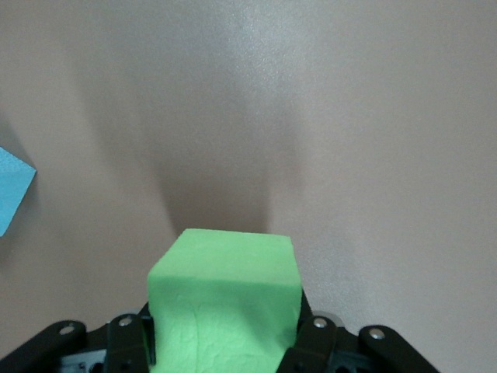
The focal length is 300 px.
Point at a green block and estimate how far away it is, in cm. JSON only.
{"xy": [225, 289], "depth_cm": 11.5}
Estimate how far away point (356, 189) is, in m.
0.21
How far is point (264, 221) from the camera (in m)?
0.22
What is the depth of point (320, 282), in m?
0.22
